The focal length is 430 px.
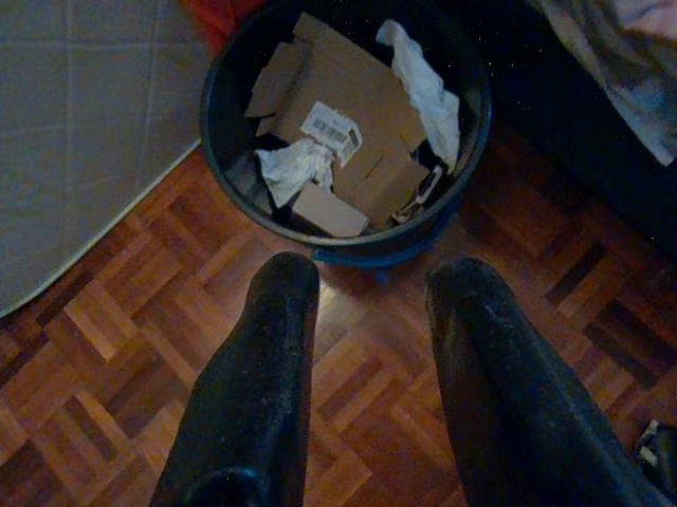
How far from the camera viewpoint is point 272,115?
1.665ft

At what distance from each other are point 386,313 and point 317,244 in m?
0.289

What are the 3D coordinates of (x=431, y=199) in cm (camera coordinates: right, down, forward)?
(9.3, -6.1, 44.4)

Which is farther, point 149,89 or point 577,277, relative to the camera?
point 577,277

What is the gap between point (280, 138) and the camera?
0.539 meters

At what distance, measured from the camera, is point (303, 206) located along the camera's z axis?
44.5 centimetres

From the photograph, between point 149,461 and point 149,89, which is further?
point 149,461

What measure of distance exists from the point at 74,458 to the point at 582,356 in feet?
2.542

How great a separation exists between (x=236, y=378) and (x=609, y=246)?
69.9 centimetres

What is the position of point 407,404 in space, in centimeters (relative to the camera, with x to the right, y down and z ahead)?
(9.6, 21.1, 61.5)

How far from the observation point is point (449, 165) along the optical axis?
44.0 centimetres

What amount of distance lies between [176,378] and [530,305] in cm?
54.5

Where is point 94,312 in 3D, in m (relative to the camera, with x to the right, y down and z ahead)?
(-0.396, 0.087, 0.681)

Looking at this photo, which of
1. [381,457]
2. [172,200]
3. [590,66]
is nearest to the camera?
[590,66]

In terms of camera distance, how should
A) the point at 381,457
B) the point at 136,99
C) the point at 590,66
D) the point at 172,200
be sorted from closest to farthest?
1. the point at 590,66
2. the point at 136,99
3. the point at 381,457
4. the point at 172,200

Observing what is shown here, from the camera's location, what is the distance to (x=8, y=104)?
1.388ft

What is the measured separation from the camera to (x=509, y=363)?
6.3 centimetres

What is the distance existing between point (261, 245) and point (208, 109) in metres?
0.289

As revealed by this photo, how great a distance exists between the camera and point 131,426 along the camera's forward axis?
652 millimetres

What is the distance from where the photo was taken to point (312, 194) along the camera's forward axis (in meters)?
0.448

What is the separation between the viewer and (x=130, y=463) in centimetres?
64.4

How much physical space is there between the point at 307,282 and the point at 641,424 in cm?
68.8

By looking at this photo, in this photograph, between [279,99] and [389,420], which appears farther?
[389,420]
